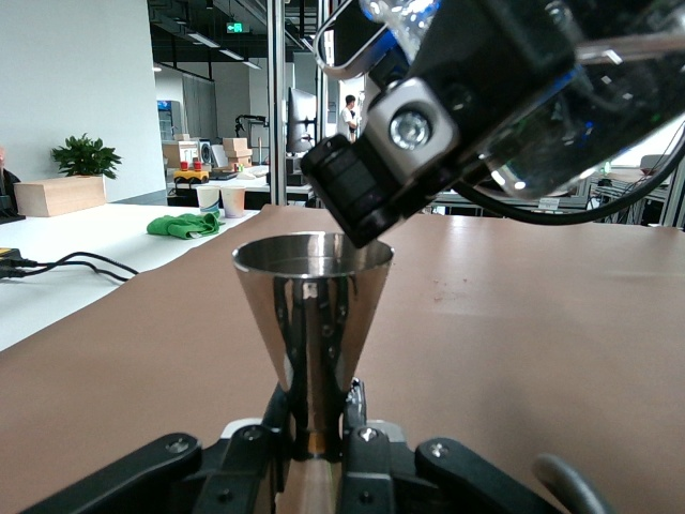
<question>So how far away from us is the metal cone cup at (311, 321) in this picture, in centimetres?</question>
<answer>Roughly 10.1 cm.</answer>
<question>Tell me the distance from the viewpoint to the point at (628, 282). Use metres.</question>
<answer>0.711 m from the camera.</answer>
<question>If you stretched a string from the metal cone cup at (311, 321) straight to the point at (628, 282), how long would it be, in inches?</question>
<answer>My estimate is 31.0 in.</answer>
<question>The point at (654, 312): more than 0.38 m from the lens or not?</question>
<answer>yes</answer>
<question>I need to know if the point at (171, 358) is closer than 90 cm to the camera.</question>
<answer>yes</answer>
